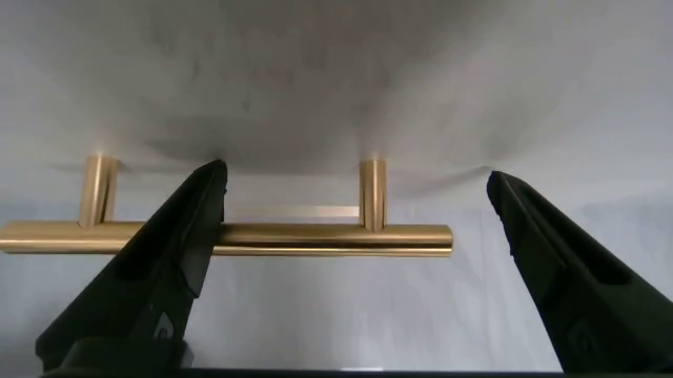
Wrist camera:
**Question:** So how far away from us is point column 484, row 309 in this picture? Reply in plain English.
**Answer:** The distance from the camera to point column 484, row 309 comes out to 51.0 centimetres.

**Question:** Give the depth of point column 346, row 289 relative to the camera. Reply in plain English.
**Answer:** Looking through the camera, point column 346, row 289 is about 50.3 centimetres away.

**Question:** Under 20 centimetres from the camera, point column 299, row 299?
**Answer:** nope

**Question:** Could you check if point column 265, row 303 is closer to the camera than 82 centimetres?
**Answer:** yep

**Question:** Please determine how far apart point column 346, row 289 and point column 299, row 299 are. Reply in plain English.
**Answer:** Taking depth into account, point column 346, row 289 and point column 299, row 299 are 7.0 centimetres apart.

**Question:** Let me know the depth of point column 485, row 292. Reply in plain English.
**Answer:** Relative to the camera, point column 485, row 292 sits at a depth of 51.5 centimetres.

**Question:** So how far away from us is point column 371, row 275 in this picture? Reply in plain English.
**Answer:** The scene depth at point column 371, row 275 is 50.8 centimetres.

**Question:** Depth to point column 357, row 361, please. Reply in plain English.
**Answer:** In this image, the depth of point column 357, row 361 is roughly 48.6 centimetres.

